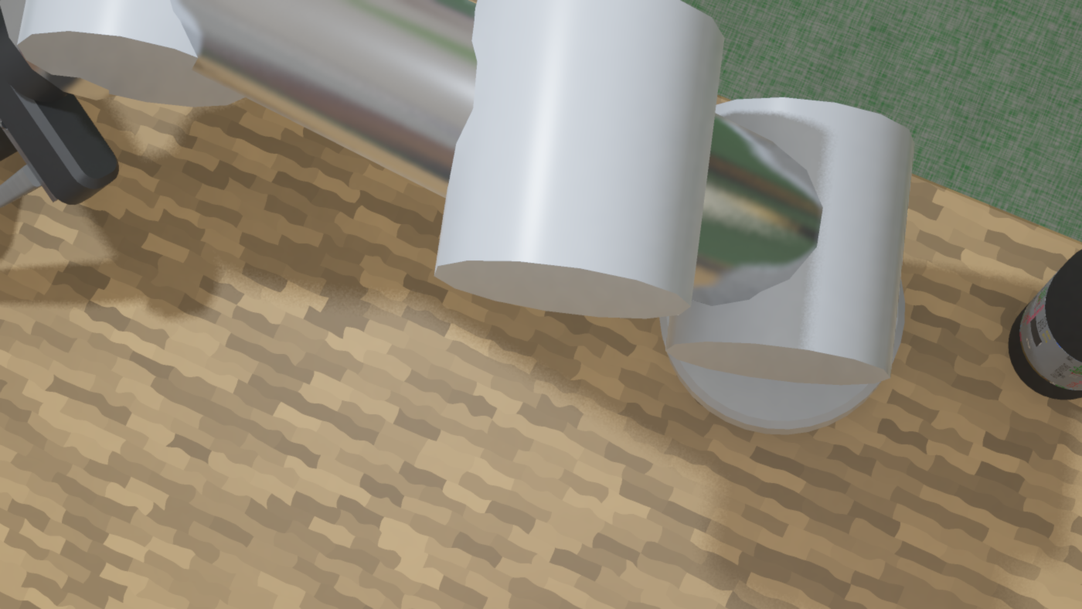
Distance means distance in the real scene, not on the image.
distance between point [156, 373] and point [202, 329]:
0.038 m
distance between point [841, 156] and point [158, 101]:
0.326 m
distance between point [477, 306] and point [712, 306]:
0.269 m
depth to point [712, 306]:
0.750 m
point [477, 306] observed depth:
0.994 m
